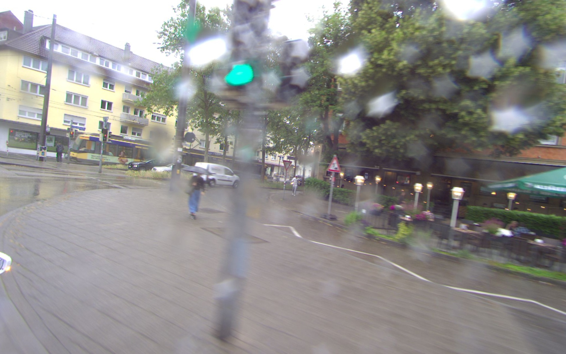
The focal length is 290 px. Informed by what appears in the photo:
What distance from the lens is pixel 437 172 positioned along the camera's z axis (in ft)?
63.1

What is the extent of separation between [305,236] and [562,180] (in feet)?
27.7

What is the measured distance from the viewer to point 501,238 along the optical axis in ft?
29.1

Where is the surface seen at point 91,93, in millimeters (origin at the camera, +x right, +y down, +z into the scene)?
(-25567, -11728, 38656)

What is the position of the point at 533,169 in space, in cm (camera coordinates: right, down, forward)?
(1600, -95, 1866)

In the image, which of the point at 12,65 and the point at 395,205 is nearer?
the point at 395,205

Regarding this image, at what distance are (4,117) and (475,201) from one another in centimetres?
4726

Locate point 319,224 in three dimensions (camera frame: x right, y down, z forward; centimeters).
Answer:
(154, 167, 1276)

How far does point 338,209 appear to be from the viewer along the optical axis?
18.6 meters

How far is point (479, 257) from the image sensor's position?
926 centimetres

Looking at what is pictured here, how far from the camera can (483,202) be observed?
20295mm

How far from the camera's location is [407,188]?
22.2m

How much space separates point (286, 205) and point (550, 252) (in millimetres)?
12370

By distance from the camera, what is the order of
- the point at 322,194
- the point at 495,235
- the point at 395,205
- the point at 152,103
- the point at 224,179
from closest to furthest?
the point at 495,235 → the point at 395,205 → the point at 322,194 → the point at 224,179 → the point at 152,103

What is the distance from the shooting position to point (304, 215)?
49.3 feet

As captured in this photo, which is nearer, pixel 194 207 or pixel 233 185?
pixel 194 207

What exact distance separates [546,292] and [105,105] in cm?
4718

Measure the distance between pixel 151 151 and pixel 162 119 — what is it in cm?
1557

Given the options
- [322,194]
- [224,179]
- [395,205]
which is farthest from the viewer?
[224,179]

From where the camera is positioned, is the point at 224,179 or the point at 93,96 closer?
the point at 224,179

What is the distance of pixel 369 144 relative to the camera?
14.3 metres

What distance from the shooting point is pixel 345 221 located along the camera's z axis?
12.7m

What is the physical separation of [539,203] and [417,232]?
13471mm
